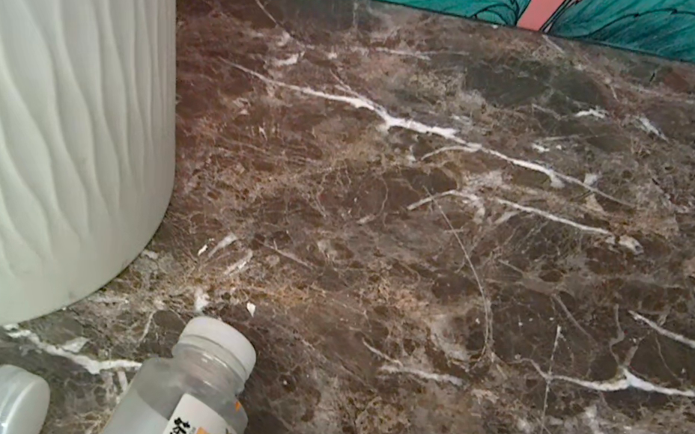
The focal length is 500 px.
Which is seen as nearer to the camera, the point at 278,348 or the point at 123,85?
the point at 123,85

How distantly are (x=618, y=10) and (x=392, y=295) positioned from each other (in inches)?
15.48

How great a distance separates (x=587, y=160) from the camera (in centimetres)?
43.8

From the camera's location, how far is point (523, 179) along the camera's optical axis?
41.1cm

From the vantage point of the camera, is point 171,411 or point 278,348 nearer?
point 171,411

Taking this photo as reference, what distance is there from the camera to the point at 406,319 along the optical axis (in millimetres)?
315

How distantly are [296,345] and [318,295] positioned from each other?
0.117 ft

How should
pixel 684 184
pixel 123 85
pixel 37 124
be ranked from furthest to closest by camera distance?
pixel 684 184 > pixel 123 85 > pixel 37 124

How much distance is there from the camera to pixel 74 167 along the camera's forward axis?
201mm

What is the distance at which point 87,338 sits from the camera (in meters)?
0.259

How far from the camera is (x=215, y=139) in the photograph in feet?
1.202

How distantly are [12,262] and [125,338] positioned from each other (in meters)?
0.076

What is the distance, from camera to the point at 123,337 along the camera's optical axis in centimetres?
26.5

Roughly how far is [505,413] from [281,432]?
5.12 inches

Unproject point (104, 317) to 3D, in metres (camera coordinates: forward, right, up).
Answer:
(0.268, -0.141, -0.055)

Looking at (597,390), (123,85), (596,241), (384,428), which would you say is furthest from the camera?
(596,241)

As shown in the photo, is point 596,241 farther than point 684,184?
No

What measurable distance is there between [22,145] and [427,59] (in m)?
0.361

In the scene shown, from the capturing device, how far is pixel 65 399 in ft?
0.778

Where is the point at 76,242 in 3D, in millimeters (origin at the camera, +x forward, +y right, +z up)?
(232, -135, -12)

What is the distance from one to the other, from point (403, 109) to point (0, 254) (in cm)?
31.1

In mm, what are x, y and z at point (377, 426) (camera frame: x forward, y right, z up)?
(272, 15, -109)

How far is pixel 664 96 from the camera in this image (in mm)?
509
